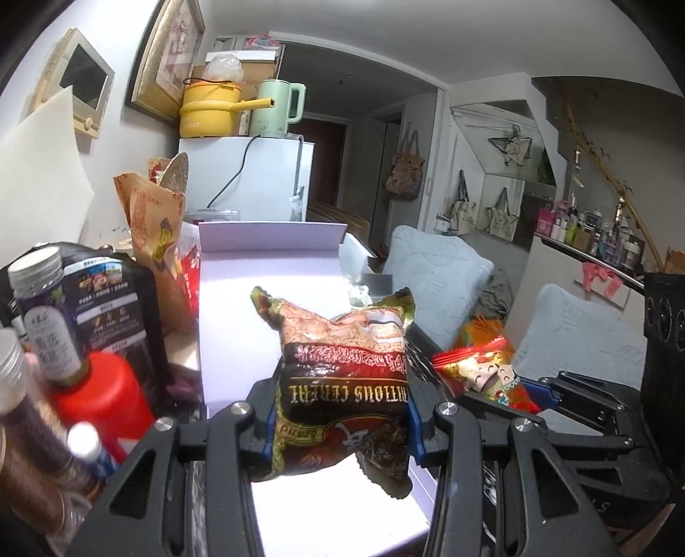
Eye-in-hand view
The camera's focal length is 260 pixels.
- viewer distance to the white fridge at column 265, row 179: 86.6 centimetres.
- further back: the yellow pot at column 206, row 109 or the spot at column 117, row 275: The yellow pot at column 206, row 109.
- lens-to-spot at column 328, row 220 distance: 116.7 centimetres.
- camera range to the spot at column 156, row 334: 27.7 centimetres.
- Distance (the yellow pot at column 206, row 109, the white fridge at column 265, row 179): 35.4 centimetres.
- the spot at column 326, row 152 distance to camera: 348.1 centimetres.
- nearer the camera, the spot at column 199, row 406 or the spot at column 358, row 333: The spot at column 358, row 333.
